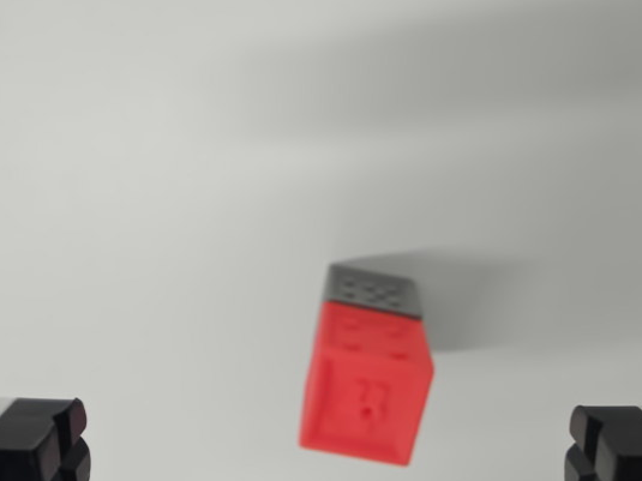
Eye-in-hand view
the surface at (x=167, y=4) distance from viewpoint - 33.4 cm.
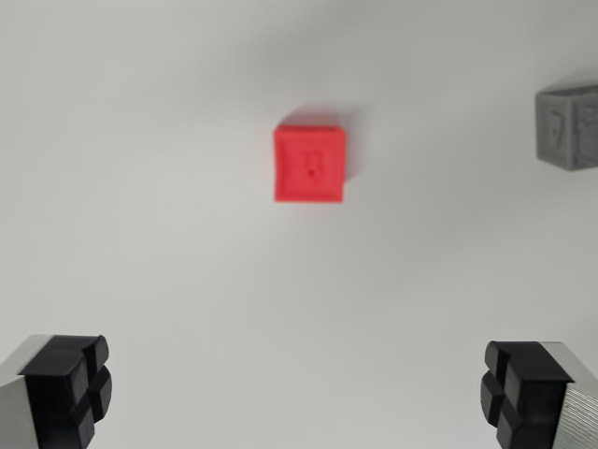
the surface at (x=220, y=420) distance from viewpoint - 48.9 cm.
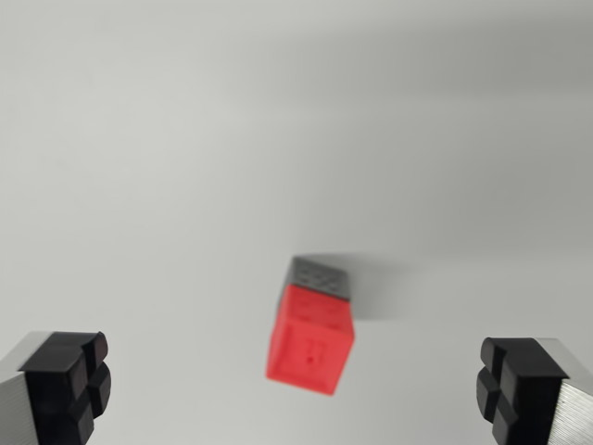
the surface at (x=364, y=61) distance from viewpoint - 38.1 cm.
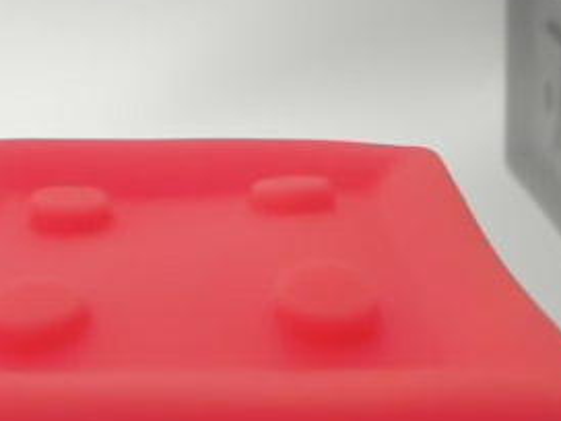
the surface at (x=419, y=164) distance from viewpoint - 11.0 cm.
